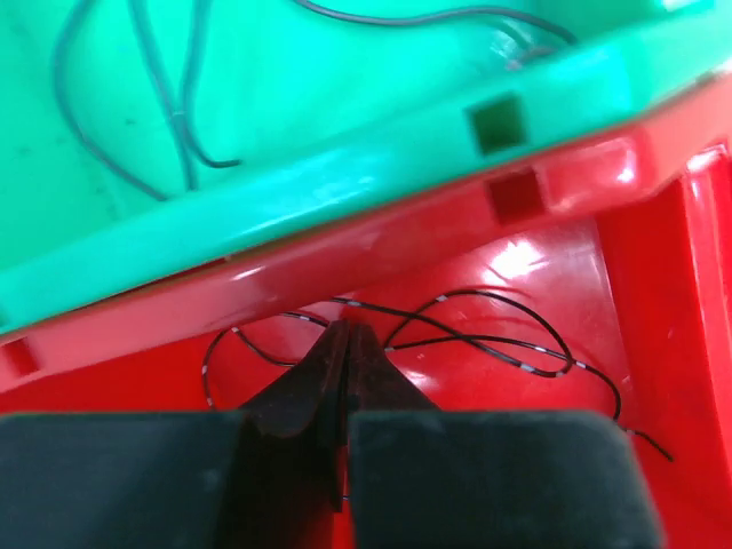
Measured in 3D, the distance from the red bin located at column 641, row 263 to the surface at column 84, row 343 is 13 centimetres.
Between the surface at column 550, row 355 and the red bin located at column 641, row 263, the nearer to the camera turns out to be the red bin located at column 641, row 263.
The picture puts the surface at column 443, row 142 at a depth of 7 centimetres.
